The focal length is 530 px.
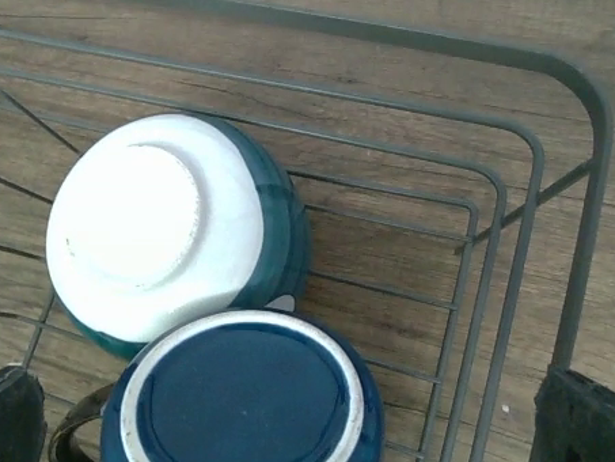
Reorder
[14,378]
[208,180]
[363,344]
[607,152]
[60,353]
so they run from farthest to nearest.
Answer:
[60,353] → [363,344] → [208,180] → [607,152] → [14,378]

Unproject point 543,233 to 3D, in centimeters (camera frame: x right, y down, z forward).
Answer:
(10.9, 0.1, 25.0)

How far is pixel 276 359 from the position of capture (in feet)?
0.533

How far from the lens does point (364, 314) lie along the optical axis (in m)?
0.254

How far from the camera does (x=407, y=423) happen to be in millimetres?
240

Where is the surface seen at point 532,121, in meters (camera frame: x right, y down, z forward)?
(0.110, -0.054, 0.263)

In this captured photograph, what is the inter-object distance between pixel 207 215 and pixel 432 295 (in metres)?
0.118

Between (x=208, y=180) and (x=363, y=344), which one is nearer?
(x=208, y=180)

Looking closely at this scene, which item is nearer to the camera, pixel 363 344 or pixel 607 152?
pixel 607 152

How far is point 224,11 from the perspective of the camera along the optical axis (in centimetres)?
30.5

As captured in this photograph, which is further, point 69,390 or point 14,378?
point 69,390

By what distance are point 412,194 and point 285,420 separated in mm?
146

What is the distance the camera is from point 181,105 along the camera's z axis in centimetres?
29.3

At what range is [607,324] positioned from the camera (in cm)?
23.7

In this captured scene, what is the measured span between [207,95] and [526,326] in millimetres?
201

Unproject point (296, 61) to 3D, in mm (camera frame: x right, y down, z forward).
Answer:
(-6, -94, 290)

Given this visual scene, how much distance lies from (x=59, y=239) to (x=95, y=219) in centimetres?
2.5

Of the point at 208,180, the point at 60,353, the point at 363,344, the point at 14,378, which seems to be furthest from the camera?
the point at 60,353

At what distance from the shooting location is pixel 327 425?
147 mm

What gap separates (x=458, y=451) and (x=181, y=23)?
10.63 inches

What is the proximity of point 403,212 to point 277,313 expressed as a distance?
11.0 centimetres

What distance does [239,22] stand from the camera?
0.987 feet

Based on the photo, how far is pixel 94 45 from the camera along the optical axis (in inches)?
12.34
